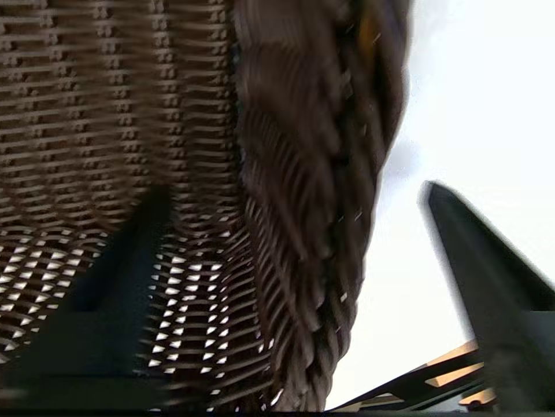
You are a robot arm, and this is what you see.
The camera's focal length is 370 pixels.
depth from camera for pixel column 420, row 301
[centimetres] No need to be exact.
Close to 27 cm.
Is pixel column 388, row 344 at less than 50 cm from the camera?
yes
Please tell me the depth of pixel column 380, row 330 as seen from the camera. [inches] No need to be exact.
11 in from the camera.
